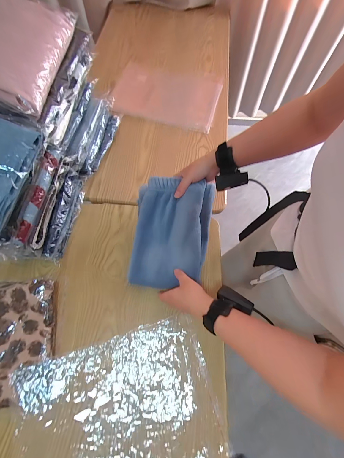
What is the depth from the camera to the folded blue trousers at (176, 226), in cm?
50.7
